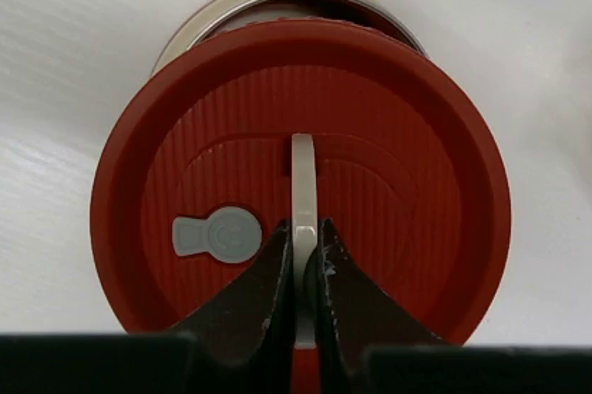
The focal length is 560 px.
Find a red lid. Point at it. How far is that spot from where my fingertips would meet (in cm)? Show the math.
Where the fingertips would meet: pixel (303, 238), depth ≈ 14.9 cm
Red lid: pixel (413, 194), depth ≈ 15.3 cm
Forward = object depth - fingertip depth = 15.3 - 14.9 = 0.4 cm
Right of the fingertips ≈ 3.0 cm
Down from the fingertips ≈ -1.2 cm
Straight-line distance = √(forward² + right² + down²) = √(0.4² + 3.0² + (-1.2)²) = 3.3 cm
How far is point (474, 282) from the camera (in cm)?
15.5
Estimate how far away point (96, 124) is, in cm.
23.2
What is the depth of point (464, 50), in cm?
26.7
